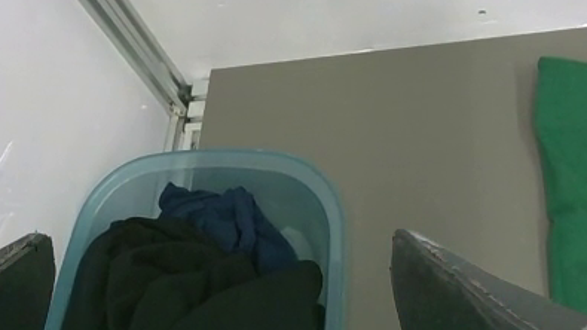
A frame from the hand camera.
How far off are the gripper fingertips from the blue bin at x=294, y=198?
36.4 centimeters

